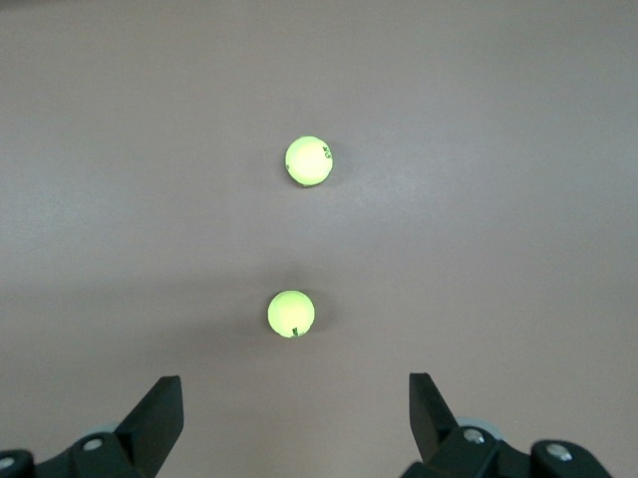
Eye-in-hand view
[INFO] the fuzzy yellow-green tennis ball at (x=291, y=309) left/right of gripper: left
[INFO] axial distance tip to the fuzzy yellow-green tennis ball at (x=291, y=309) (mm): 374
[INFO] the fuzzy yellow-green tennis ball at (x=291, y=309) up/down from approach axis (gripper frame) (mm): down 81
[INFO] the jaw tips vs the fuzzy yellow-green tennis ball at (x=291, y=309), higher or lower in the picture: lower
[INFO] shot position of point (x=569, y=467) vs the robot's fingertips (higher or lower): lower
